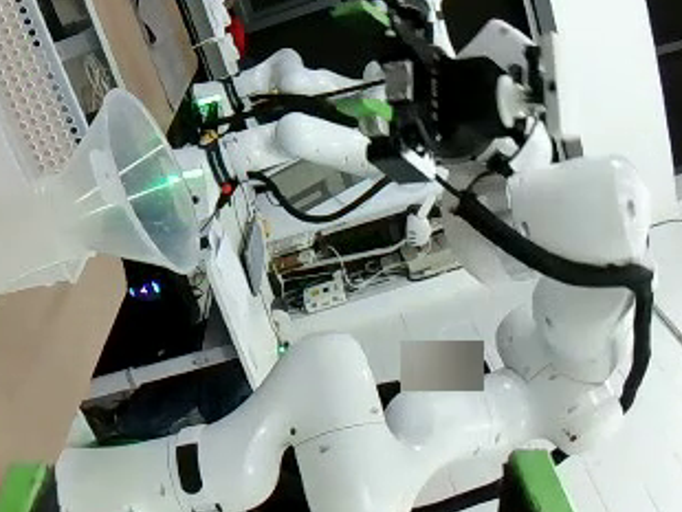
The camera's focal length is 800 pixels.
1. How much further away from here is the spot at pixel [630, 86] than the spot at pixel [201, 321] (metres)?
1.6 metres.
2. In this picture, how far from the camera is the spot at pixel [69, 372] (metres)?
0.7 metres.
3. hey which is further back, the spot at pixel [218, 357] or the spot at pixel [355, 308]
The spot at pixel [355, 308].
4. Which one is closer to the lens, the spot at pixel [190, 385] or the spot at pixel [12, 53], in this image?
The spot at pixel [12, 53].
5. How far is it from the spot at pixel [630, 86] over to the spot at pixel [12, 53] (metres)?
4.3 metres.
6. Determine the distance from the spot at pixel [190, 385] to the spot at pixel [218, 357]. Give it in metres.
0.4 metres.
